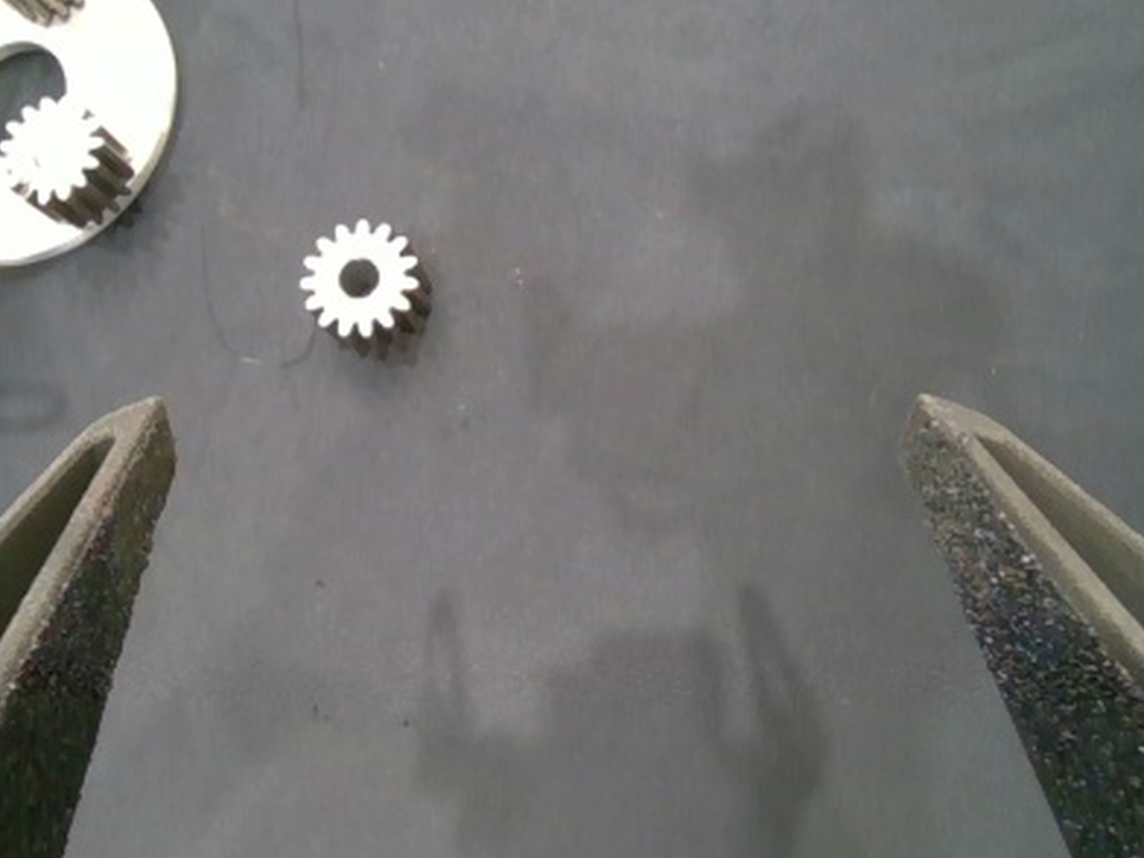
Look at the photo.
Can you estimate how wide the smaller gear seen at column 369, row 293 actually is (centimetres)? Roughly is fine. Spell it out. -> Four centimetres
